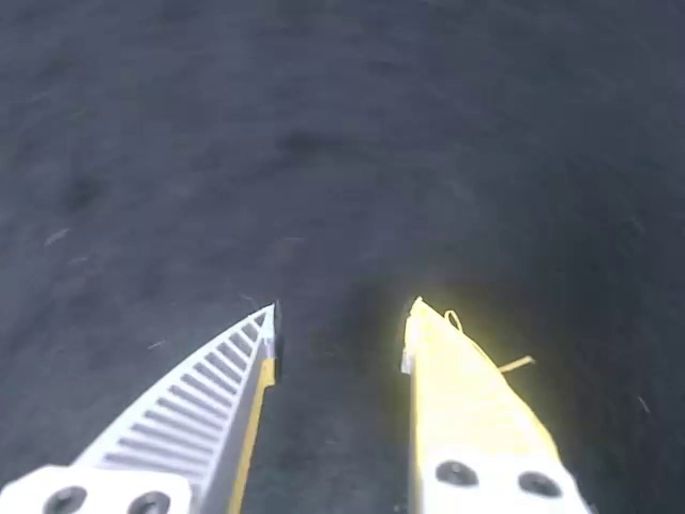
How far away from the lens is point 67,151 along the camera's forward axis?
15.8 centimetres

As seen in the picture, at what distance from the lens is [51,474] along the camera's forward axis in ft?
0.231

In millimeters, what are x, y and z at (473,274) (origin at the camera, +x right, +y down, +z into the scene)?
(48, 8, 163)

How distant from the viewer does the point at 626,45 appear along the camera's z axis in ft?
0.547

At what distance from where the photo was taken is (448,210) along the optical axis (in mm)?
162

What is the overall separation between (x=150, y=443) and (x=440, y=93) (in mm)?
135

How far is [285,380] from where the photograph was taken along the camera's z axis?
0.525 ft

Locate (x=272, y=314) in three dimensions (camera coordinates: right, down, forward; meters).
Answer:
(-0.014, 0.016, 0.122)

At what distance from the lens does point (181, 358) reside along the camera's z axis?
159 mm

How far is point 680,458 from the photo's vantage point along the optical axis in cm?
16.5

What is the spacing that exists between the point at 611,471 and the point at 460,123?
128mm

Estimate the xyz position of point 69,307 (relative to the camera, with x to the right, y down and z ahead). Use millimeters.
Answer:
(-84, 19, 158)

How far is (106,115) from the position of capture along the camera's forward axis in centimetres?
15.9

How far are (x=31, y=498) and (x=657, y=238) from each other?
7.31 inches

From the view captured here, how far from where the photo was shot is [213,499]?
76mm

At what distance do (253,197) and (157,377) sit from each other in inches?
2.60

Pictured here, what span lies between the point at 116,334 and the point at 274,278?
54mm

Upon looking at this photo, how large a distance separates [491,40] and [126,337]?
15.5 cm
